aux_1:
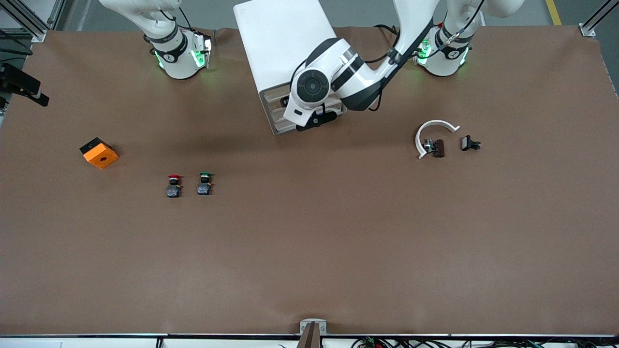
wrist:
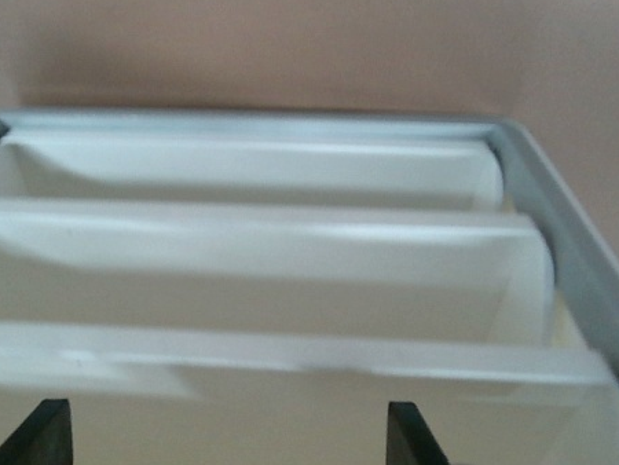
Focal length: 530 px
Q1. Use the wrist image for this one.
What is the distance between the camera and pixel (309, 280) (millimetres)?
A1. 234

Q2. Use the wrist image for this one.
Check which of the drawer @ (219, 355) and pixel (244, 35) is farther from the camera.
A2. pixel (244, 35)

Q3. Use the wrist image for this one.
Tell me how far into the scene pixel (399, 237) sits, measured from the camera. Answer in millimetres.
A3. 220

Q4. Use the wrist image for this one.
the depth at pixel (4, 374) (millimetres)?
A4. 171

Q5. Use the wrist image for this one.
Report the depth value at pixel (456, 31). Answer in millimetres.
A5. 256

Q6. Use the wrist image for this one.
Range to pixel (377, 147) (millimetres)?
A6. 274

